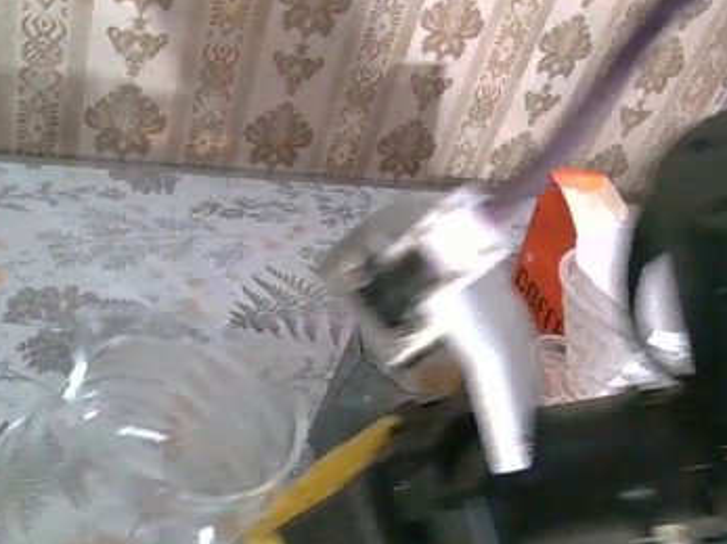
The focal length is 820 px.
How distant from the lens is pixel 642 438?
209 mm

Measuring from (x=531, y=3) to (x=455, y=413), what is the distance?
0.66 m

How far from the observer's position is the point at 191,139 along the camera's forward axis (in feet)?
2.52

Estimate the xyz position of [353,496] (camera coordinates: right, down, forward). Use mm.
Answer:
(-3, 61, 218)

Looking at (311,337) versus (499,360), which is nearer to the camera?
(499,360)

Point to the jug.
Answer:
[139, 486]

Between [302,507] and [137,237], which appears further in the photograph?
[137,237]

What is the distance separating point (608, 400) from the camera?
0.749 ft

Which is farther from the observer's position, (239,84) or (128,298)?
(239,84)

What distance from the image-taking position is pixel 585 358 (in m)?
0.48

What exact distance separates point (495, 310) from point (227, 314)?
1.324 ft

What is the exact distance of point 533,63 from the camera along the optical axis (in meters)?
0.85

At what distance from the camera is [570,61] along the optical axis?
34.20 inches

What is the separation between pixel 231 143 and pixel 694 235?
0.66 metres

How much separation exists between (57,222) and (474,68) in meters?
0.43

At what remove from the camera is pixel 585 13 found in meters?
0.84

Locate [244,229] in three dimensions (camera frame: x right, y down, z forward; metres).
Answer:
(-0.099, -0.035, 0.700)

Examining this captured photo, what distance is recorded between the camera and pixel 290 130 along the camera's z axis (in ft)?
2.63
